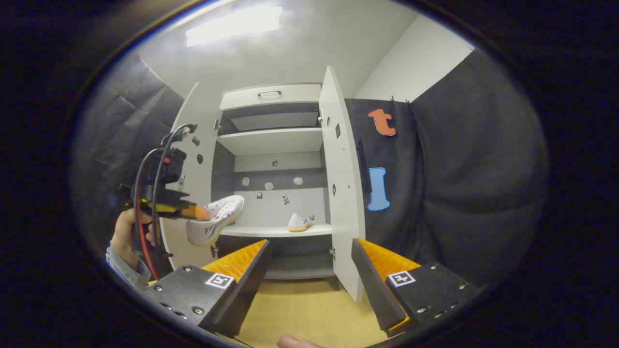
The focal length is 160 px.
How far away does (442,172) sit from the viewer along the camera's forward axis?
0.80 m

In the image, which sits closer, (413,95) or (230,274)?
(230,274)

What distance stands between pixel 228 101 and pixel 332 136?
0.60 meters

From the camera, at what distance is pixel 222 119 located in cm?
64.6

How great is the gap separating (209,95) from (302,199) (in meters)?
0.78

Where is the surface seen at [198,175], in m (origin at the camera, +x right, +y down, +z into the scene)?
(-0.405, -0.010, 0.457)

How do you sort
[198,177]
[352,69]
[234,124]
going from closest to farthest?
[198,177] → [234,124] → [352,69]

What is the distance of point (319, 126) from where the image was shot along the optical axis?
0.74 metres

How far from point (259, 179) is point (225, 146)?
0.29 m

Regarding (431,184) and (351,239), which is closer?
(351,239)

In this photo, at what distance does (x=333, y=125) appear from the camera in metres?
0.45

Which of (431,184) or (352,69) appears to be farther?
(352,69)

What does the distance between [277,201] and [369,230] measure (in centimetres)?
62.9

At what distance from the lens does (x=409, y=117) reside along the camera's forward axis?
3.519 feet

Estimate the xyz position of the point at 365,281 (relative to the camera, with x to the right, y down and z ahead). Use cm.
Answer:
(4.5, 9.5, 9.4)

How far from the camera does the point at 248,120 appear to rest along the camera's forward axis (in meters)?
0.78

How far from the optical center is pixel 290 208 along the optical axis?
2.795ft

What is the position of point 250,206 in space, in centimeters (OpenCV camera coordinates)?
(-34.0, 18.4, 82.4)

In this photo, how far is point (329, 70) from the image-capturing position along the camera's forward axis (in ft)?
1.35

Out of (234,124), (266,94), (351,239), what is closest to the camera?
(351,239)

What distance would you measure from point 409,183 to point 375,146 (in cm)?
39.5

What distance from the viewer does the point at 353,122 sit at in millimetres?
1078

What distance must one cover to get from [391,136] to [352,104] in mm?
444
